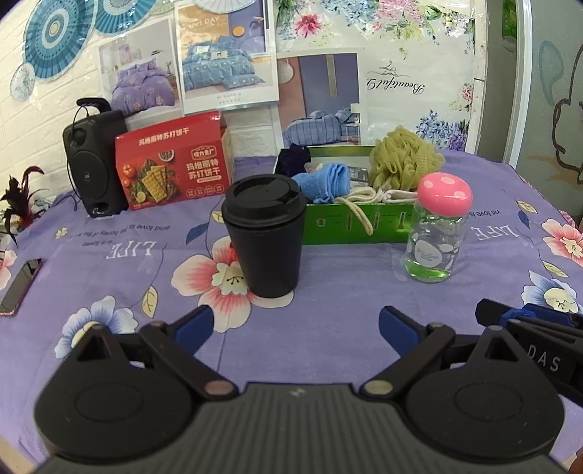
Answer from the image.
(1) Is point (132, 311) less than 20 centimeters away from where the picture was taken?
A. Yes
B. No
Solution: B
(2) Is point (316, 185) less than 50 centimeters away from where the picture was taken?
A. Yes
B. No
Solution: A
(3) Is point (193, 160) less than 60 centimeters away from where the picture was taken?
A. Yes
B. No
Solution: A
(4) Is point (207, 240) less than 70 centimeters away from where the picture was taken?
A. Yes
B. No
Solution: A
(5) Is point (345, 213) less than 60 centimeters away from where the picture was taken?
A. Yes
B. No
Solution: A
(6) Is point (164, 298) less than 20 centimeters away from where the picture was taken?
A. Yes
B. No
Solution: B
